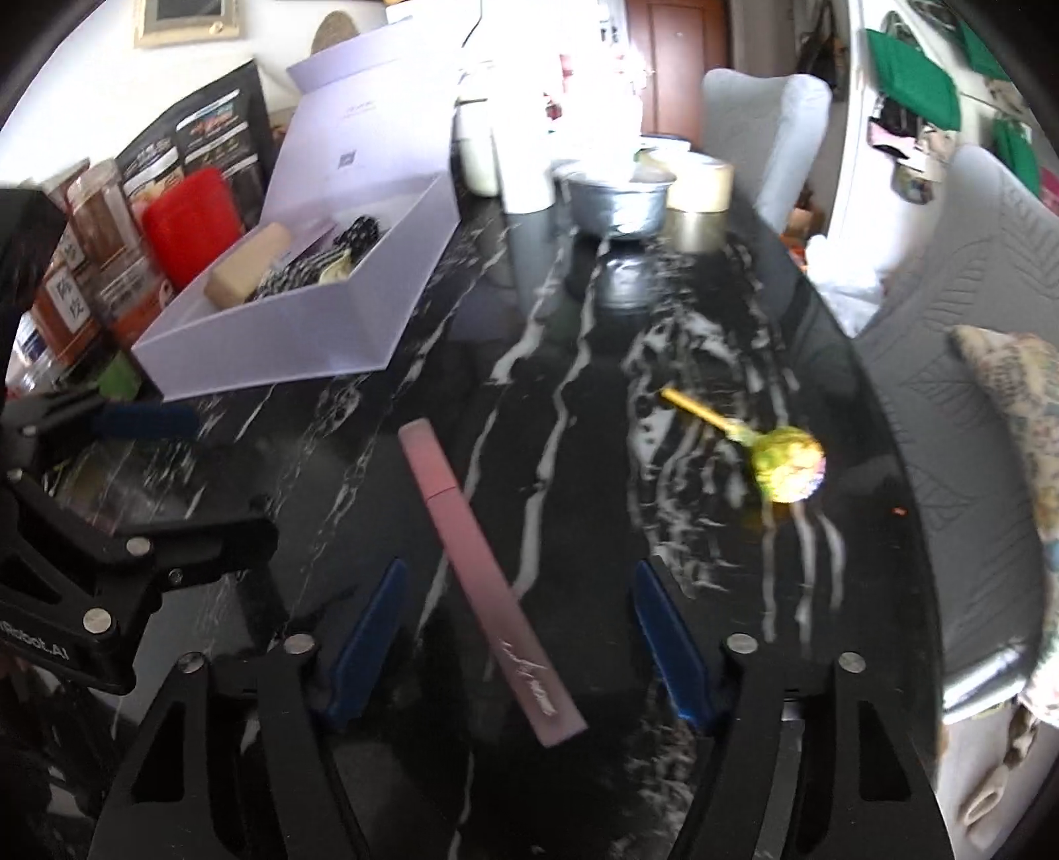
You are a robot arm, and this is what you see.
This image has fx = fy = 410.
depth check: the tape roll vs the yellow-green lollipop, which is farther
The tape roll
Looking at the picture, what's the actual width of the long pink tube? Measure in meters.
0.015 m
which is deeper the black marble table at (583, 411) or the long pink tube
The black marble table
